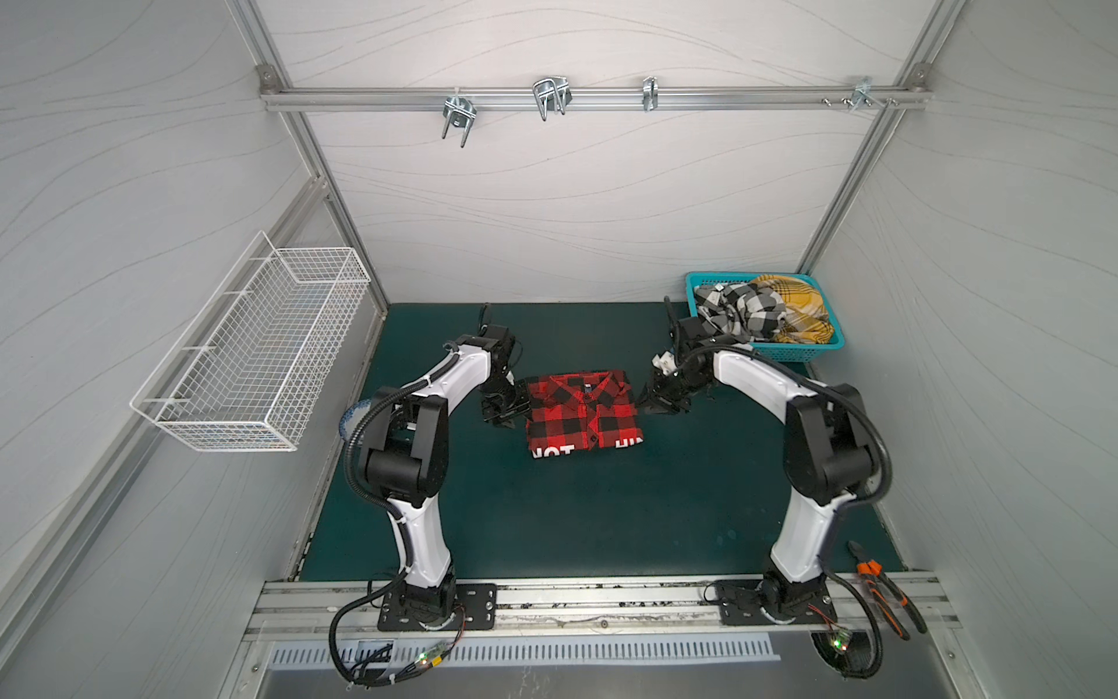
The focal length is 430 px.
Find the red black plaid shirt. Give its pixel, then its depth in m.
(566, 413), 0.957 m
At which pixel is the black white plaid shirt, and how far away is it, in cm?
(763, 310), 106.7 cm
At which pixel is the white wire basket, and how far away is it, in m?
(256, 368), 0.702 m
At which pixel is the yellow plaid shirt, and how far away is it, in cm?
(806, 320), 106.9 cm
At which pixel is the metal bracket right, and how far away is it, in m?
(862, 95), 0.790 m
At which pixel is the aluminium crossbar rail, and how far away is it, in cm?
(621, 98), 81.2 cm
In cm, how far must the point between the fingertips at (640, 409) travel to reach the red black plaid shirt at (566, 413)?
16.6
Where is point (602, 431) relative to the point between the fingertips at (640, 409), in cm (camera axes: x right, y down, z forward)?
-8.4, 4.9, -0.2
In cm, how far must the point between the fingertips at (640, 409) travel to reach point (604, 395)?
10.3
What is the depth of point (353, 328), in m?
0.757
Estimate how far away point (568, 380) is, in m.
1.029
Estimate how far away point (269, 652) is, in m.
0.709
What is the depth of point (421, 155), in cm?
93.3
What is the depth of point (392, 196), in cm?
101.2
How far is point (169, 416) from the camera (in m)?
0.565
